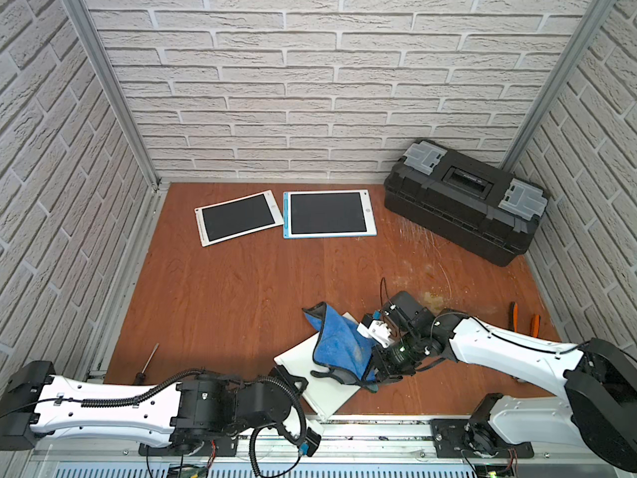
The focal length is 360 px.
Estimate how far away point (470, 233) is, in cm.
97.7
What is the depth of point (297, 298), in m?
0.962
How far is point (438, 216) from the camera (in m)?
1.009
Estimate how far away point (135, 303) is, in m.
0.951
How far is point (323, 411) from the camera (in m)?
0.704
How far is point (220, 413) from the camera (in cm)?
55.8
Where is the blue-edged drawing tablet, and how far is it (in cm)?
(306, 214), 113.8 cm
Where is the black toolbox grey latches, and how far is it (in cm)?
(495, 215), 92.7 cm
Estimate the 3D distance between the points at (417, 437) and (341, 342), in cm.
25.0
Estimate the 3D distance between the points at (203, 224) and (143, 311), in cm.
30.0
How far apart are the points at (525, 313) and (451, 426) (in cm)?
36.0
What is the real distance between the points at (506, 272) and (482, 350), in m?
0.544
